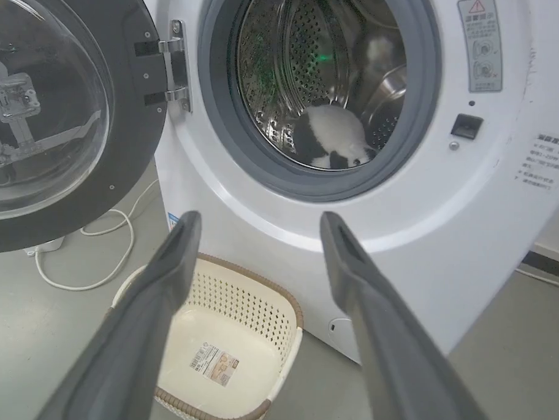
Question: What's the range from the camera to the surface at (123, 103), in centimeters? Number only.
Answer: 42.5

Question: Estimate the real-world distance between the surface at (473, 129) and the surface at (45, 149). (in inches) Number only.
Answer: 18.6

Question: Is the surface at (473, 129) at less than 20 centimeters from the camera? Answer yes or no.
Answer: no

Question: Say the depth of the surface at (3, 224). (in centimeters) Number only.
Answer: 39.4

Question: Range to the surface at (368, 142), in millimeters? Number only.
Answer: 643

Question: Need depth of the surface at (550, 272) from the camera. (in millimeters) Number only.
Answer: 808

